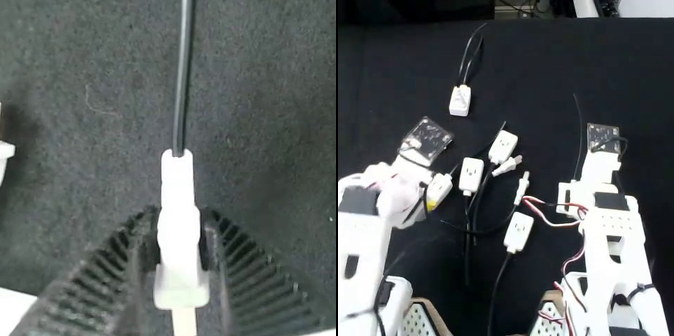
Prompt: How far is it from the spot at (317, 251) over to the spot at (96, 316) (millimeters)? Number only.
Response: 84

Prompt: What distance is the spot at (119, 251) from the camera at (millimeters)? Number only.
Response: 108

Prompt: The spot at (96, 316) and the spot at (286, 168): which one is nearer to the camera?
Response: spot at (96, 316)

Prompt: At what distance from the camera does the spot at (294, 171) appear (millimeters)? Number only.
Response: 139

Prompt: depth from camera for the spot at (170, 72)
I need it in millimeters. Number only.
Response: 141

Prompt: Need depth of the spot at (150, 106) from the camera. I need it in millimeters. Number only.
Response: 143

